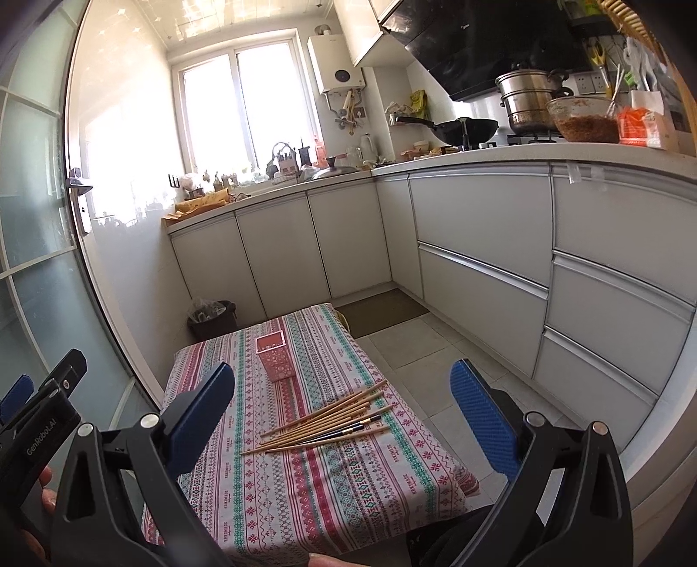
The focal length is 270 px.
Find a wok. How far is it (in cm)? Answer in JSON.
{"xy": [462, 129], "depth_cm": 82.8}
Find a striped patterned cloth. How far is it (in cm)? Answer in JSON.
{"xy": [340, 489], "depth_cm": 34.3}
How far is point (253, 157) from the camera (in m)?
1.816
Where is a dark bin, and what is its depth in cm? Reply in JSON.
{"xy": [215, 323], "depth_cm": 119.4}
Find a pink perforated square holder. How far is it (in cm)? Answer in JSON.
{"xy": [275, 356], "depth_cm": 62.3}
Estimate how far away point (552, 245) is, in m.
0.511
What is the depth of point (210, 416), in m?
0.082
